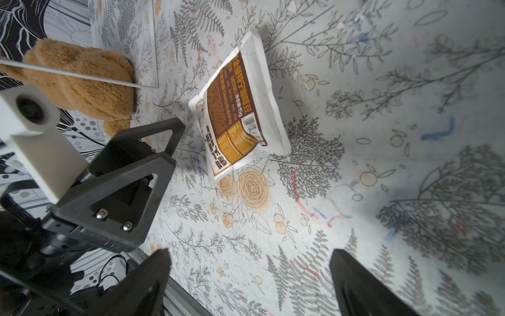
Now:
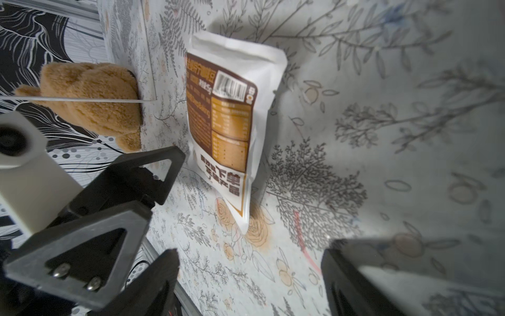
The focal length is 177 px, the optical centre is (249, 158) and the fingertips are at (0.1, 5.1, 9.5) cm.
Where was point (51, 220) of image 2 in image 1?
[71, 184]
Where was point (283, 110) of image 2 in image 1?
[288, 95]
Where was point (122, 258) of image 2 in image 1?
[151, 202]
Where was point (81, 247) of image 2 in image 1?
[112, 197]
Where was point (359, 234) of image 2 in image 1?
[338, 178]
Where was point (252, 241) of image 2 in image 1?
[252, 205]
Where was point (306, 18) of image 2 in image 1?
[309, 32]
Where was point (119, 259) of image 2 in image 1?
[148, 203]
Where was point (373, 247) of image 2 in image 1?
[347, 185]
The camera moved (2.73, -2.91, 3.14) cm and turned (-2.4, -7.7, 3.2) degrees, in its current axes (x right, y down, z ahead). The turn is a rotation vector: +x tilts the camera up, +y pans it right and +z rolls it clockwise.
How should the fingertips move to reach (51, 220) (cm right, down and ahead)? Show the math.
In image 1: (71, 184)
Lens distortion: small
Without the rotation = (71, 184) rotated by (2.4, 7.7, -3.2) degrees = (115, 182)
Shift in x = 115 - 51 = 64 px
Pixels from centre = 115 - 249 = -134 px
Depth = (focal length * move right - pixels from centre * move ahead) / shift = (177 * 2.73 - (-134) * 3.14) / 64 = (483.21 - (-420.76)) / 64 = 903.97 / 64 = 14.1 cm
Right of the camera: about -15.9 cm
Down from the camera: about 4.7 cm
Offset = (right, down, depth) - fingertips = (-15.9, 4.7, 14.1) - (0.1, 5.1, 9.5) = (-16.0, -0.4, 4.6) cm
Between the fingers? no
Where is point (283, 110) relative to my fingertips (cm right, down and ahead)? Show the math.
In image 1: (288, 95)
Lens distortion: small, but non-square pixels can throw off triangulation
Depth by eye: about 10.4 cm
Right of the camera: about 2.0 cm
Down from the camera: about -2.6 cm
Offset = (right, down, depth) - fingertips = (2.0, -2.6, 10.4) - (0.1, 5.1, 9.5) = (1.9, -7.7, 0.9) cm
Between the fingers? no
